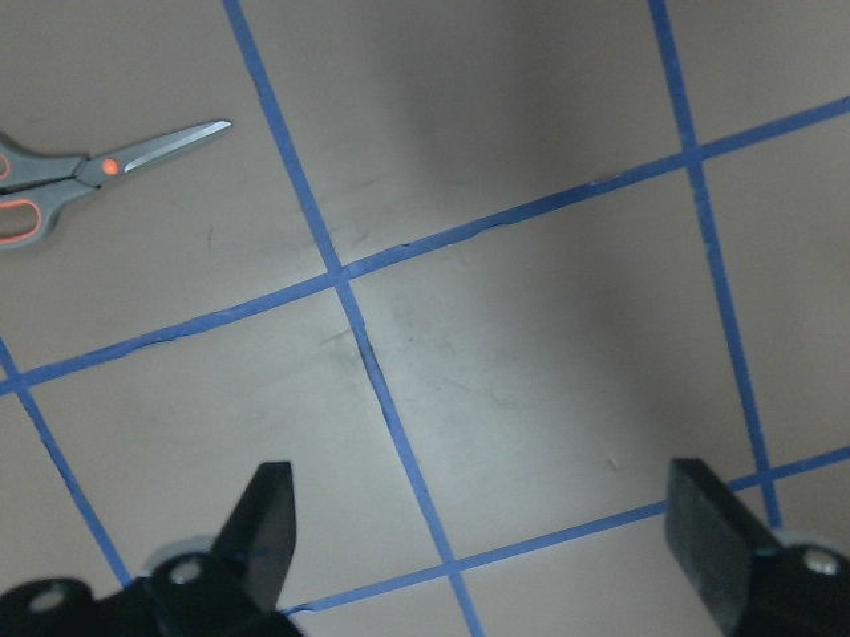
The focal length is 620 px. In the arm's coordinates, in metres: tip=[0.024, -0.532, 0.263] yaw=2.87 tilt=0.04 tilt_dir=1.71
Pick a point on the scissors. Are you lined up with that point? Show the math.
Scissors: at (40, 185)
Going straight down, the gripper lands at: (455, 280)
Offset right in the picture ≈ -0.260 m
Offset up in the picture ≈ 0.069 m
Picture right, in the arm's axes = (cos(yaw), sin(yaw)) = (cos(2.87), sin(2.87)) = (-0.963, 0.268)
Picture up, in the arm's axes = (-sin(yaw), cos(yaw)) = (-0.268, -0.963)
Move = offset right × picture right + offset up × picture up = -0.260 × (-0.963, 0.268) + 0.069 × (-0.268, -0.963) = (0.232, -0.136) m
New position = tip + move = (0.024, -0.532) + (0.232, -0.136) = (0.256, -0.668) m
Distance to move = √(0.232² + (-0.136)²) = 0.269 m
Lined up (within 0.02 m)? 0.269 ≥ 0.02, so no
